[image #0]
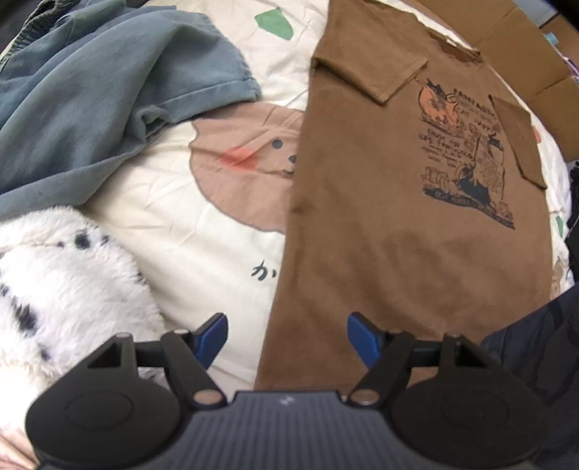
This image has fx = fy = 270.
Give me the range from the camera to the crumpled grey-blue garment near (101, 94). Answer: About 154 millimetres
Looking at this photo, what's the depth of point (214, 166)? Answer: About 242 millimetres
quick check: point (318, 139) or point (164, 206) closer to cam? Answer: Point (164, 206)
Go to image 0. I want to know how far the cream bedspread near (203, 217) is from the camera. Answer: About 233 millimetres
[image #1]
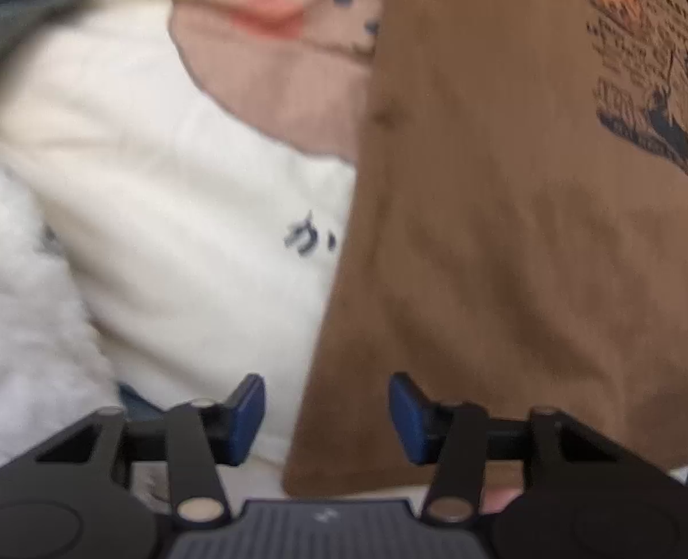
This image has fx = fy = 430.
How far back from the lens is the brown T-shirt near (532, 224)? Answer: About 215 millimetres
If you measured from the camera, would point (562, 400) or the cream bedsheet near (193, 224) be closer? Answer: The cream bedsheet near (193, 224)
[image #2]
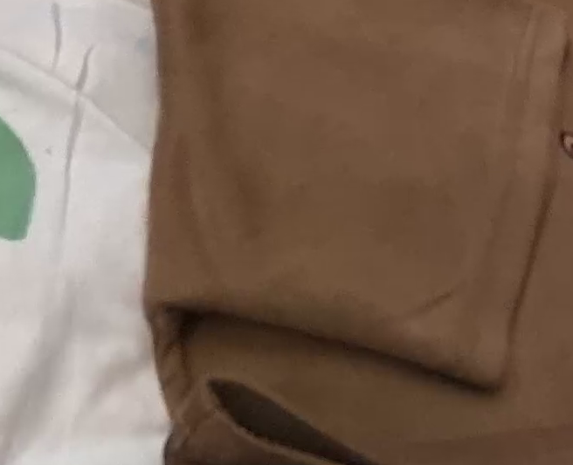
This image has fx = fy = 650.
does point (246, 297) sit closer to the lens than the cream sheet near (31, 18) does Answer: Yes
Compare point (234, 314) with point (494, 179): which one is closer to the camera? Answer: Point (234, 314)
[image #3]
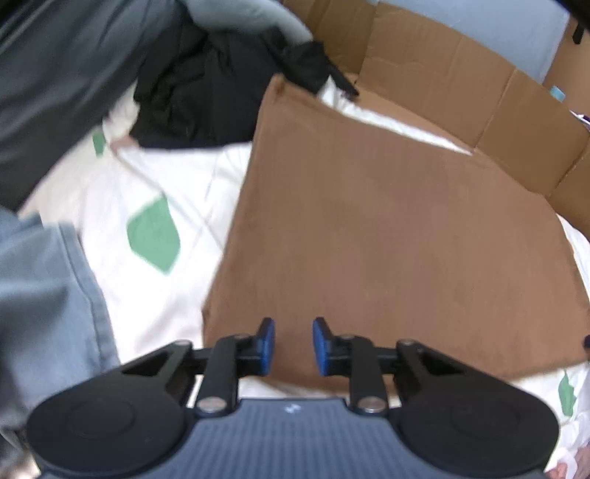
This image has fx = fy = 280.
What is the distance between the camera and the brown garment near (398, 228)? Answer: About 255 millimetres
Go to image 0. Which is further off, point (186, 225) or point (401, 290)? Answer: Point (401, 290)
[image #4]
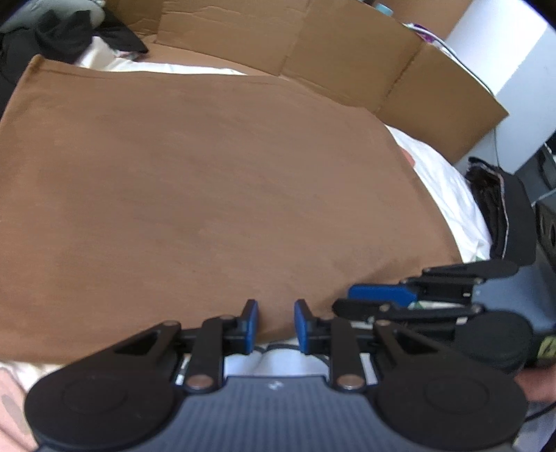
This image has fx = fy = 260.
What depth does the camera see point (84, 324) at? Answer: About 125 millimetres
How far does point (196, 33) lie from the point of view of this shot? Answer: About 354 millimetres
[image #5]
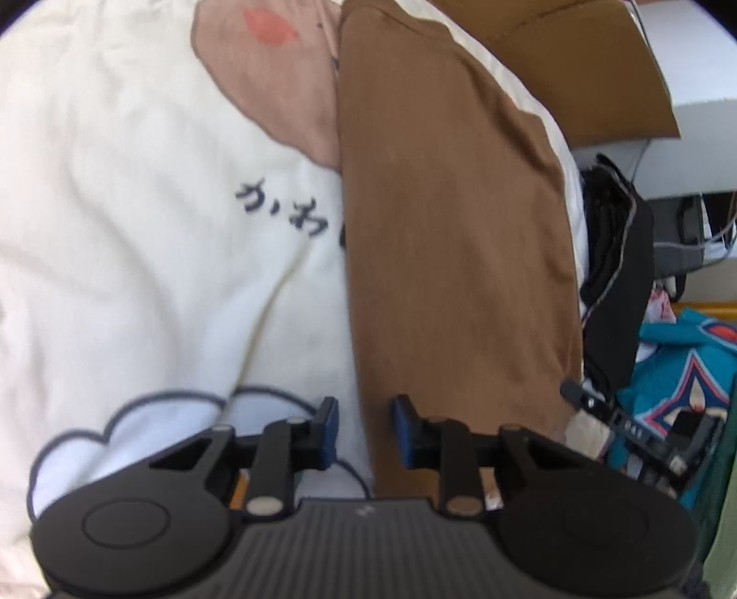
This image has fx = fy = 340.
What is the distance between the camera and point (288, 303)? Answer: About 150 millimetres
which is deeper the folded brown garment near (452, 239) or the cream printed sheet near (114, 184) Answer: The folded brown garment
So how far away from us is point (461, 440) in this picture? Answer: About 88 millimetres
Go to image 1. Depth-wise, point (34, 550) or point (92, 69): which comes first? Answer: Point (34, 550)
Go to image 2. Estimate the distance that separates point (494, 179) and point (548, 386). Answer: About 71 millimetres
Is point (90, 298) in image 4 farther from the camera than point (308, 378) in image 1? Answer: No
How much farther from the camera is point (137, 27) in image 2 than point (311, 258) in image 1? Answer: 37 millimetres
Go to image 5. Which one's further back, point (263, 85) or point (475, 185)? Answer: Point (475, 185)
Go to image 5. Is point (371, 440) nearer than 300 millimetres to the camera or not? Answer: Yes
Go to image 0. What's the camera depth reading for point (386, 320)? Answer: About 262 millimetres
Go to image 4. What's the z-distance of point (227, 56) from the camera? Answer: About 407 millimetres
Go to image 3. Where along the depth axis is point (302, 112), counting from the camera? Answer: About 285 millimetres
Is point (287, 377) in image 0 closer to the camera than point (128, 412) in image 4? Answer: No
